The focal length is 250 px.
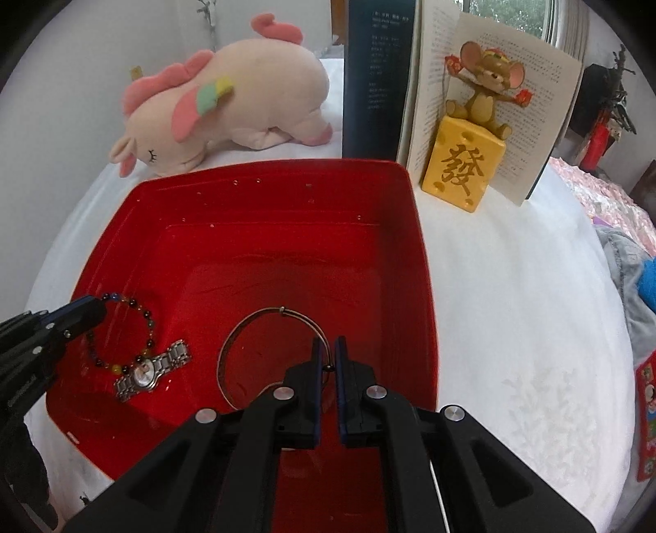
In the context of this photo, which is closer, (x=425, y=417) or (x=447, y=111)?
(x=425, y=417)

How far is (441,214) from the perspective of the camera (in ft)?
0.746

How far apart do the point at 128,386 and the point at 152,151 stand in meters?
0.264

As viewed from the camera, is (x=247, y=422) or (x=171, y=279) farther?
(x=171, y=279)

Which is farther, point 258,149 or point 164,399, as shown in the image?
point 258,149

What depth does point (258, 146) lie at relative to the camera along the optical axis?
29.0cm

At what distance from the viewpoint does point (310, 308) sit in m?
0.182

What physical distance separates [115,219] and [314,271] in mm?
193

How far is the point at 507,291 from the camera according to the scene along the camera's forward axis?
17.7 centimetres

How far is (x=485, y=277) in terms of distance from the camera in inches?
7.34

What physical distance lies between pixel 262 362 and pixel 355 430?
112mm

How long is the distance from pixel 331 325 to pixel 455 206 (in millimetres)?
181

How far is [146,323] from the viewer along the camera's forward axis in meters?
0.182

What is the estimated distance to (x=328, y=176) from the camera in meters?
0.176

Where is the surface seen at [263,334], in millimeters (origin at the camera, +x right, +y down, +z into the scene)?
(-46, 39, 174)

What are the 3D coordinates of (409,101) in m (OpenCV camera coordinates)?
(0.061, -0.132, 0.146)

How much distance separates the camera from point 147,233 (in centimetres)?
21.2

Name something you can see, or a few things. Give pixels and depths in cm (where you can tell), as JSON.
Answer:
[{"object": "bead bracelet", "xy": [123, 328]}, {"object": "wire bangle", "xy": [263, 316]}, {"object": "watch", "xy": [154, 369], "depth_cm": 15.2}]
